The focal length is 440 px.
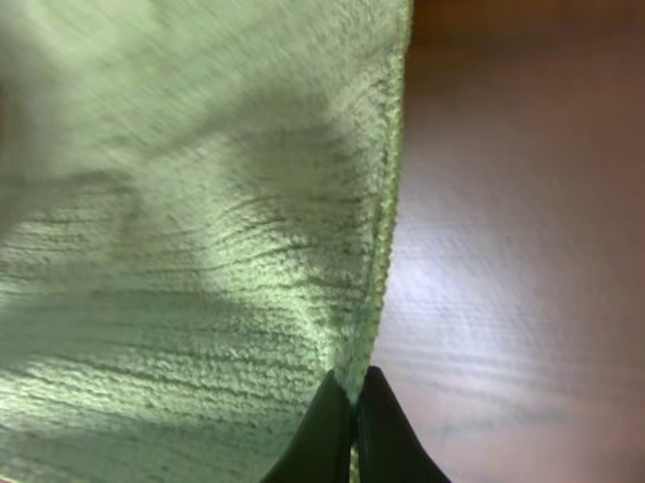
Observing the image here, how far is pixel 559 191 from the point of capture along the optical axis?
16.9cm

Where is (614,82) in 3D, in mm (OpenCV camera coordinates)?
(103, -56, 146)

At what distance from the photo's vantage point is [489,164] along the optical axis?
0.177 metres

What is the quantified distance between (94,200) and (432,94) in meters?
0.180

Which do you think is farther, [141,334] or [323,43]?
[141,334]

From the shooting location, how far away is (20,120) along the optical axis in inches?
10.24

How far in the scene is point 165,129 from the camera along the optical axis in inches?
8.55

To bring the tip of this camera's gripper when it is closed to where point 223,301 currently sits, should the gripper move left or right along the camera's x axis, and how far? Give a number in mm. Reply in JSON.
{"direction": "left", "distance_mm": 48}

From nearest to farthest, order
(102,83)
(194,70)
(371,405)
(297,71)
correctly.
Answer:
(371,405)
(297,71)
(194,70)
(102,83)

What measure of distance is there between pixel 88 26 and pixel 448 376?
0.260m

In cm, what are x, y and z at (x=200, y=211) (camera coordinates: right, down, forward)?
(-5.6, -1.4, 20.4)

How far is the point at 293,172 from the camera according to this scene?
183mm

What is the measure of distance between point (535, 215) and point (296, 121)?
0.108 metres

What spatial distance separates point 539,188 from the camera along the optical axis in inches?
6.77

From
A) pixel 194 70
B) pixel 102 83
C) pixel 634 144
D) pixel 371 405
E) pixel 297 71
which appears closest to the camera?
pixel 371 405

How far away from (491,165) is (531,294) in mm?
62

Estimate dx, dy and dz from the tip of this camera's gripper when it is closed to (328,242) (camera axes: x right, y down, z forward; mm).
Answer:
(-3, -34, 77)

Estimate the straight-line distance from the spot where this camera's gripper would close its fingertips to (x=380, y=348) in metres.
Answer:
0.152

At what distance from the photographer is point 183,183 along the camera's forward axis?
211 millimetres

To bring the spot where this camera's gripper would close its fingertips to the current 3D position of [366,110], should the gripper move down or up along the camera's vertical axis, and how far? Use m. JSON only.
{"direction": "up", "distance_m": 0.085}

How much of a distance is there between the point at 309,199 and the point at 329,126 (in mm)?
31

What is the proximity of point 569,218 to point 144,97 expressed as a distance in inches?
8.05

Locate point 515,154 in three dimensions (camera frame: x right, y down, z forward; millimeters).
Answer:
(78, -35, 171)

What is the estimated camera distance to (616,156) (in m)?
0.155

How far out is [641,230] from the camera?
0.161m

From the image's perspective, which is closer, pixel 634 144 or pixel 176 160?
pixel 634 144

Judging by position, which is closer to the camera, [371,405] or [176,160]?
[371,405]
